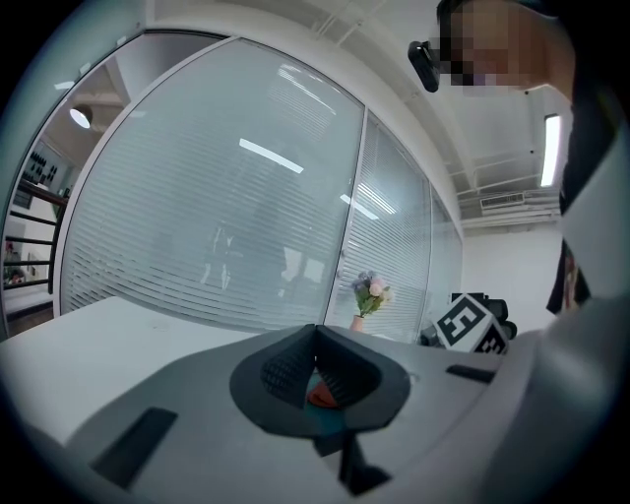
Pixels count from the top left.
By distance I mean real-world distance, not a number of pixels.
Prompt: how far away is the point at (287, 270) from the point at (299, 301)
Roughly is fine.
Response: 13 centimeters

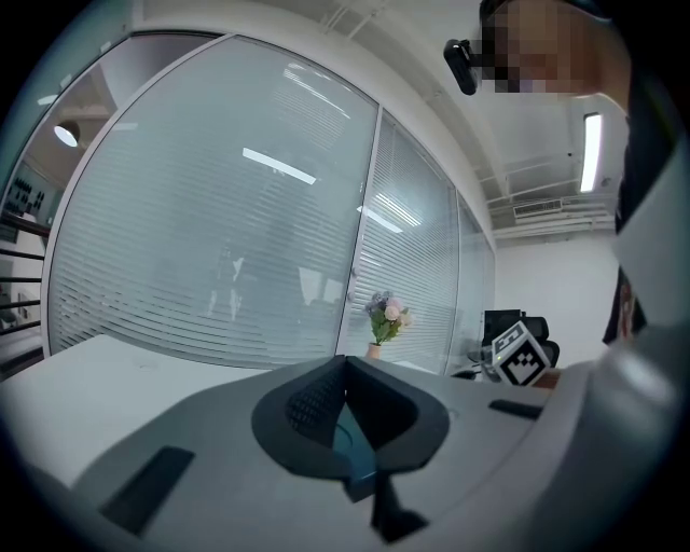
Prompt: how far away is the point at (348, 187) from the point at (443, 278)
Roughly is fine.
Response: 91 centimeters

